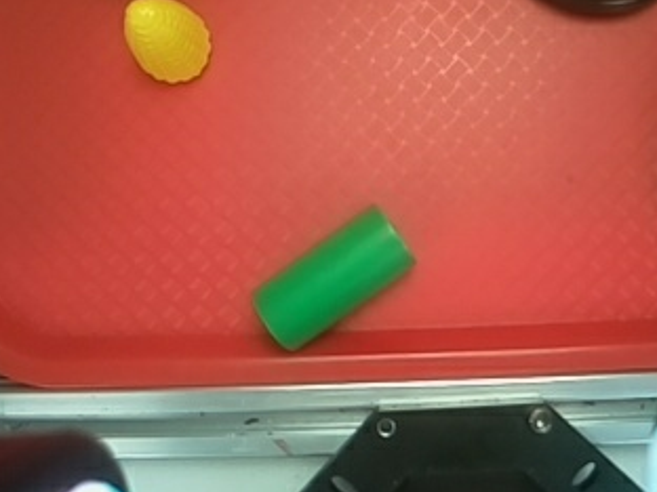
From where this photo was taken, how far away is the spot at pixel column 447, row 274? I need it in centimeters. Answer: 29 centimeters
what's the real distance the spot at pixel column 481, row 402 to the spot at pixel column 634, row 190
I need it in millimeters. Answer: 110 millimeters
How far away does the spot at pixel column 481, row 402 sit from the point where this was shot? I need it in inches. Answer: 11 inches
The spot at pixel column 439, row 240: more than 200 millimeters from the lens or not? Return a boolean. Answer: true
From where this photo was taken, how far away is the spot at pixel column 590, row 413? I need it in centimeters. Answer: 28 centimeters
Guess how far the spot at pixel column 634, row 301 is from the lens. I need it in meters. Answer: 0.28 meters
